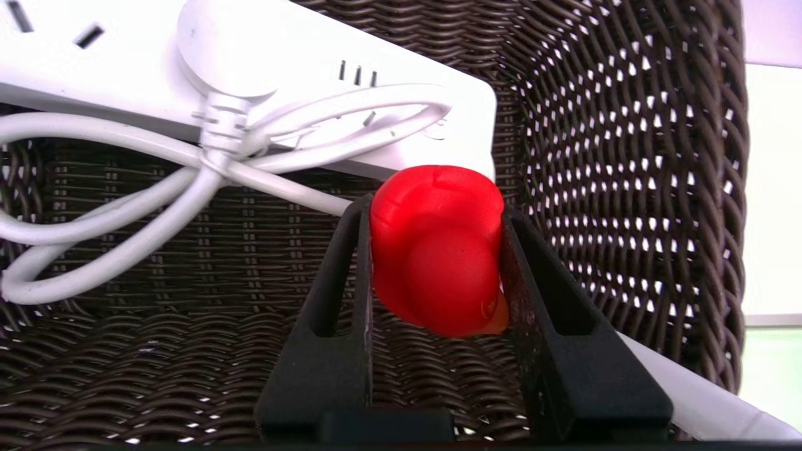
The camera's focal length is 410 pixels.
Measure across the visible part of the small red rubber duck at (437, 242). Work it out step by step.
Physical size ≈ 4.5 cm
Endpoints: (435, 165), (441, 335)
Size in the image = √((441 − 435)² + (335 − 165)²) = 170 px
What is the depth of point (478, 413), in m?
0.141
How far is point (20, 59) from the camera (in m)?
0.102
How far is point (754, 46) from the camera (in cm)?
26.3
